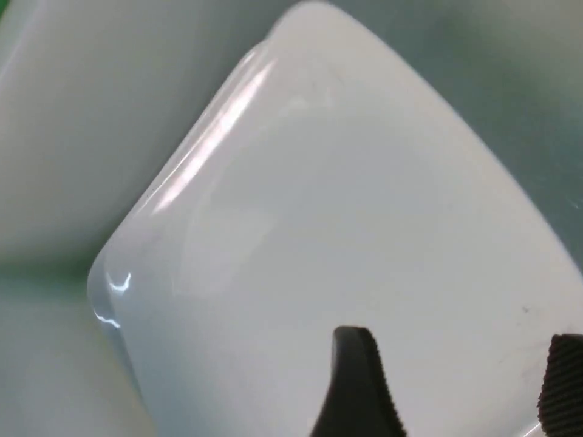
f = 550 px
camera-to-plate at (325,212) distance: 11.8 inches
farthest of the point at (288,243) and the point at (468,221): The point at (288,243)
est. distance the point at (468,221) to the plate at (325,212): 3.0 inches
